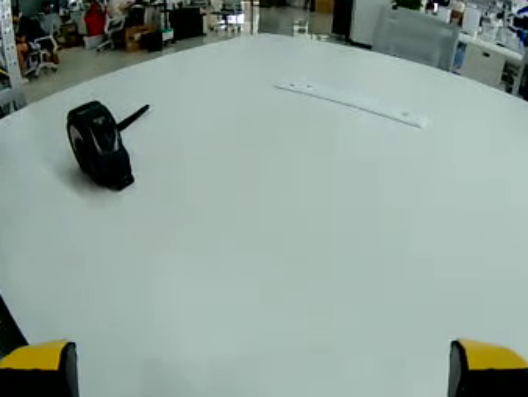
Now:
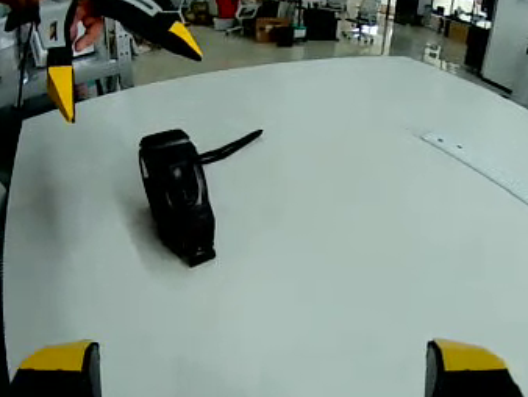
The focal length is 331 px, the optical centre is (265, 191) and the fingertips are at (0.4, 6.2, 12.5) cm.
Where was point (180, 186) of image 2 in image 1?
[103, 132]
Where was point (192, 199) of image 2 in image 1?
[112, 143]
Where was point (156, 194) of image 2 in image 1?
[85, 146]
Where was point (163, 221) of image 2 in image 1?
[92, 165]
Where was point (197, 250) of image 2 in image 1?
[122, 178]
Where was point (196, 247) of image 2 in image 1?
[119, 176]
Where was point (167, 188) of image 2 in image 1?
[95, 135]
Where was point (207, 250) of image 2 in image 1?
[128, 176]
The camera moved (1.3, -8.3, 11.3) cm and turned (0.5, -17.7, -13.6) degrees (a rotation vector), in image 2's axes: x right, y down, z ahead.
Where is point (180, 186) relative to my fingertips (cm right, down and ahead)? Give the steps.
Match in image 1: (103, 132)
Lens distortion: too large to triangulate
Estimated depth ≈ 24.5 cm
Right of the camera = (x − centre x) × depth / focal length = (180 − 265) × 24.5 / 331 = -6.3 cm
Down from the camera = (y − centre y) × depth / focal length = (186 − 191) × 24.5 / 331 = -0.4 cm
Offset = (right, down, depth) − fingertips = (-6.3, -0.4, 24.5) − (0.4, 6.2, 12.5) = (-6.7, -6.6, 12.0) cm
Is that point where the fingertips would close? no
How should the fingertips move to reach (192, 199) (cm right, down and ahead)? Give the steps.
Match in image 1: (112, 143)
Lens distortion: too large to triangulate
Estimated depth ≈ 25.1 cm
Right of the camera = (x − centre x) × depth / focal length = (192 − 265) × 25.1 / 331 = -5.5 cm
Down from the camera = (y − centre y) × depth / focal length = (199 − 191) × 25.1 / 331 = 0.6 cm
Offset = (right, down, depth) − fingertips = (-5.5, 0.6, 25.1) − (0.4, 6.2, 12.5) = (-5.9, -5.6, 12.6) cm
Is that point where the fingertips would close? no
